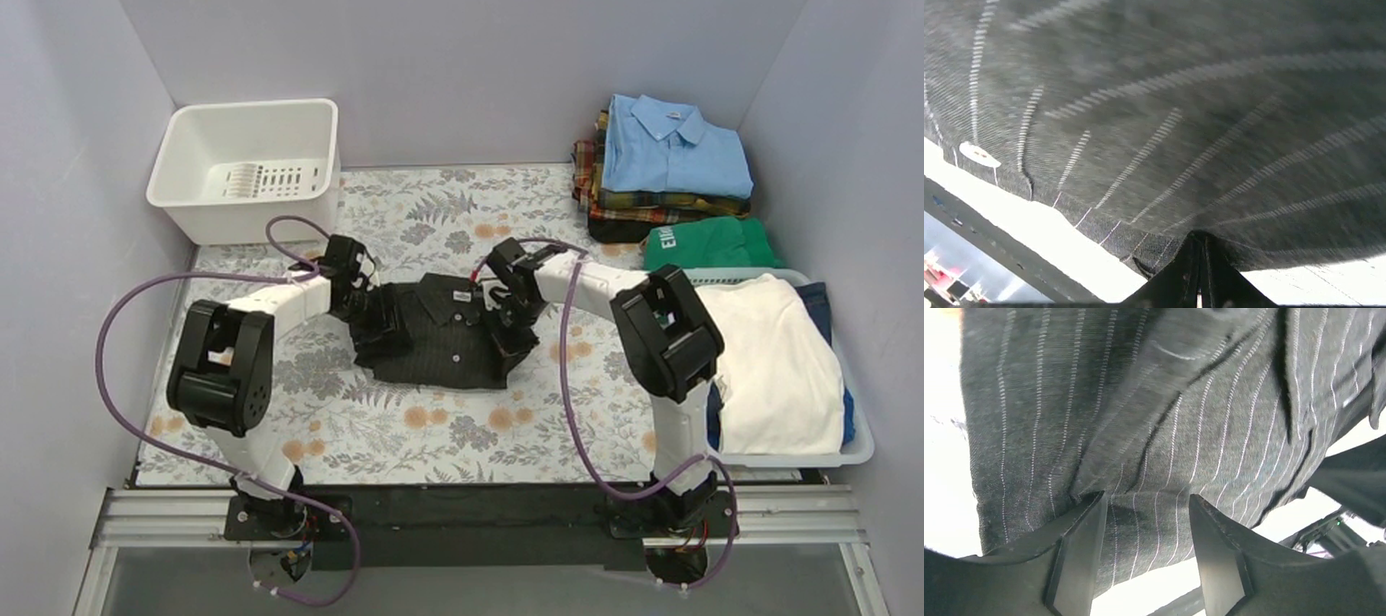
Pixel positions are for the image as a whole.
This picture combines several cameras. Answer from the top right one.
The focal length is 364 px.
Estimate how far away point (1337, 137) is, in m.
0.089
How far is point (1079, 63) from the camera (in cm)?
10.2
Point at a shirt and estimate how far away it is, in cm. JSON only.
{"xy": [1223, 106], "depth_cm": 9.5}
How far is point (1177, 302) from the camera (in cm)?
7.8
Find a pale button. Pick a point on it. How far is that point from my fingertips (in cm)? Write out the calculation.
Where the fingertips would meet: pixel (1201, 239), depth ~ 14.9 cm
Pale button: pixel (979, 155), depth ~ 17.3 cm
Ahead = object depth - fingertip depth = 17.3 - 14.9 = 2.4 cm
Right of the fingertips ~ -10.7 cm
Down from the fingertips ~ -3.7 cm
Total distance = sqrt(ahead**2 + right**2 + down**2) = sqrt(2.4**2 + (-10.7)**2 + (-3.7)**2) = 11.6 cm
